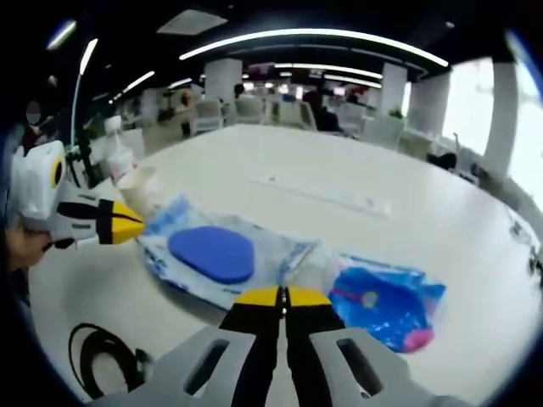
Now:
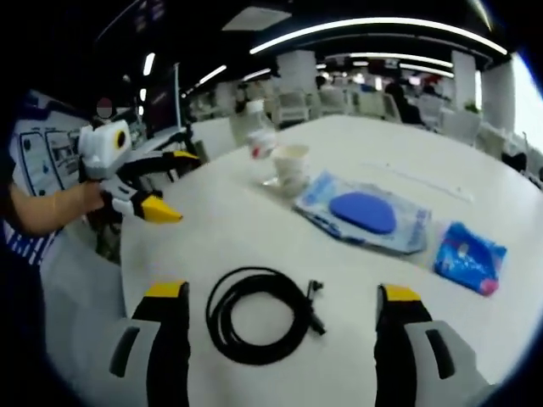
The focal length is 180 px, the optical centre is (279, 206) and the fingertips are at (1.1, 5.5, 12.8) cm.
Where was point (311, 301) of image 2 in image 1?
[143, 374]
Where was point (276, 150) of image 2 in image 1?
[127, 175]
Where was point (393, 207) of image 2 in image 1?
[255, 245]
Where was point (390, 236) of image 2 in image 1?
[241, 289]
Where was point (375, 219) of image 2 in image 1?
[224, 262]
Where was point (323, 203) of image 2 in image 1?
[163, 237]
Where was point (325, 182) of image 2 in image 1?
[178, 211]
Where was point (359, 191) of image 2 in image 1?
[215, 225]
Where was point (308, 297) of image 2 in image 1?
[137, 367]
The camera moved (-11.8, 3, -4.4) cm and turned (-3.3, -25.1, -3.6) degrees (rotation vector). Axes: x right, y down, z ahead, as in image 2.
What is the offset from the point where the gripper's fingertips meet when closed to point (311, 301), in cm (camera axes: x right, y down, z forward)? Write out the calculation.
In image 1: (143, 374)
Lens distortion: too large to triangulate
Estimated depth ≈ 15.9 cm
Right of the camera ≈ 3.2 cm
Down from the camera ≈ 9.4 cm
From the fingertips = (right, down, depth) − fingertips = (3.2, 9.4, 15.9) − (1.1, 5.5, 12.8) = (2.1, 3.9, 3.1) cm
Between the fingers? no
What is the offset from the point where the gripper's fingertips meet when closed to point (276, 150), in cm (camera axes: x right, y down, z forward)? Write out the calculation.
In image 1: (127, 175)
Lens distortion: too large to triangulate
Estimated depth ≈ 32.4 cm
Right of the camera ≈ -0.6 cm
Down from the camera ≈ -10.4 cm
From the fingertips = (right, down, depth) − fingertips = (-0.6, -10.4, 32.4) − (1.1, 5.5, 12.8) = (-1.7, -15.9, 19.6) cm
Between the fingers? no
